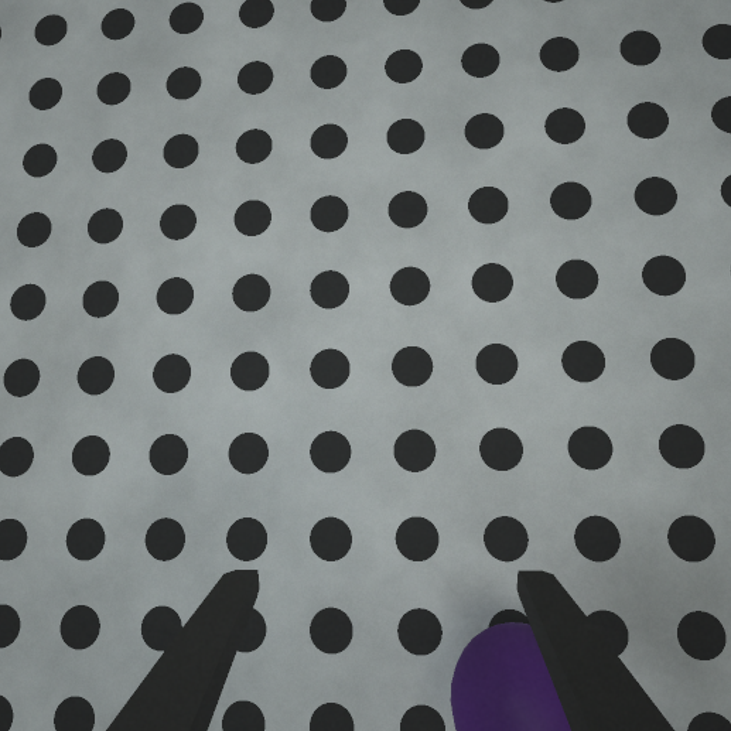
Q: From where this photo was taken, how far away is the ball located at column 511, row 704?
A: About 6.1 inches.
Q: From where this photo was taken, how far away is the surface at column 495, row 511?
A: About 8.4 inches.
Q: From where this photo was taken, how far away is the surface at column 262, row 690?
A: About 8.4 inches.
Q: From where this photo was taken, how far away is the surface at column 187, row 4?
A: About 10.8 inches.
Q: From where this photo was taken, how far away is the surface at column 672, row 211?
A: About 8.9 inches.
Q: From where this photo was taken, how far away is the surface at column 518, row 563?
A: About 8.2 inches.
